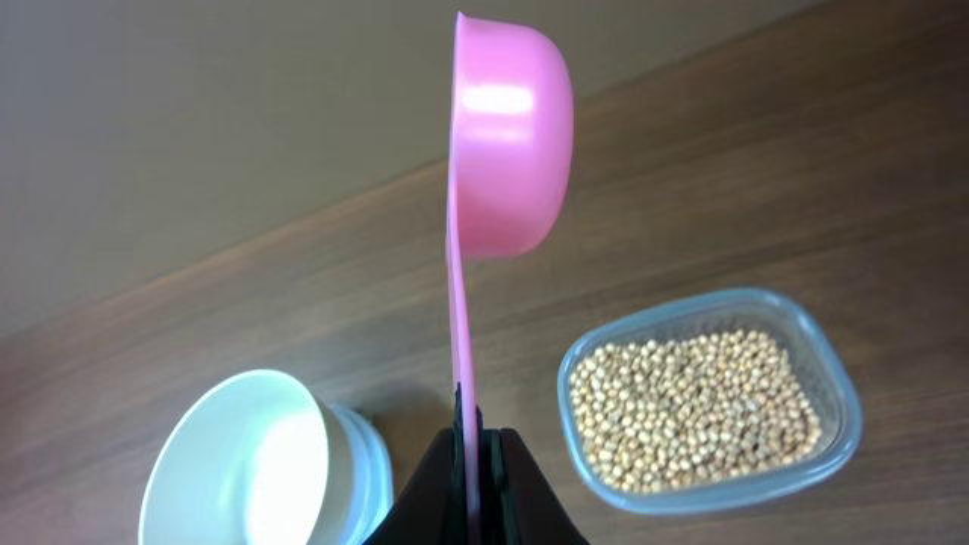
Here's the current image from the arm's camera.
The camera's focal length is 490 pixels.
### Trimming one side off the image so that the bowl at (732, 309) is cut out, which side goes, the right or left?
right

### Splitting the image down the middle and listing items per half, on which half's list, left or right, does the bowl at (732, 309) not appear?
left

